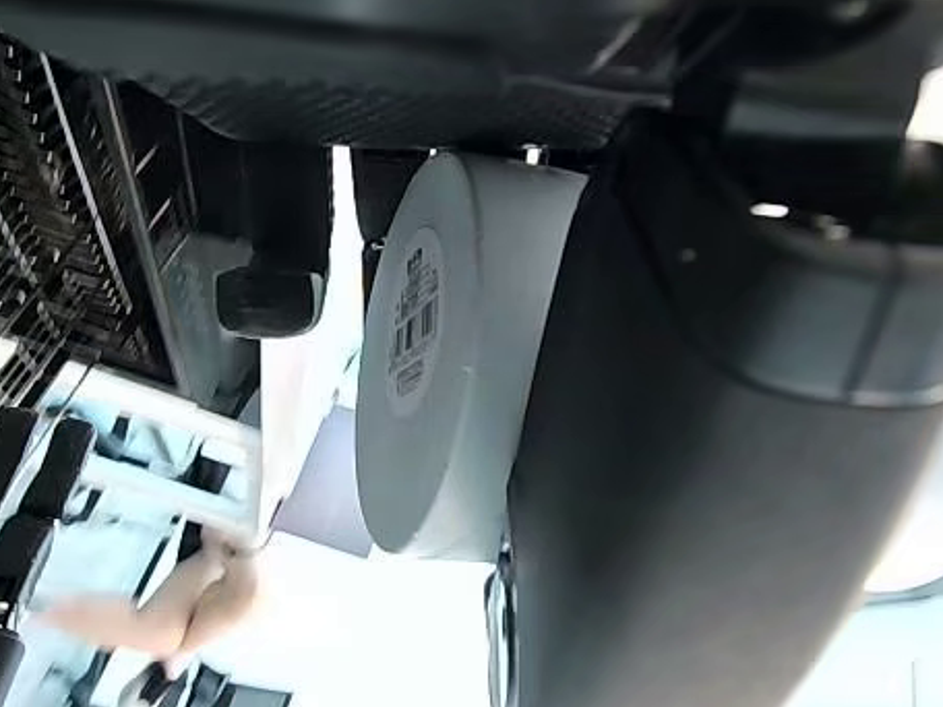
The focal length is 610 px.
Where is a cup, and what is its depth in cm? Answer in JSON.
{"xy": [460, 360], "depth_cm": 7.5}
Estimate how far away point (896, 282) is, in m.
0.042
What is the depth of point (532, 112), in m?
0.080
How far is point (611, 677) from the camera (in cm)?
6.1
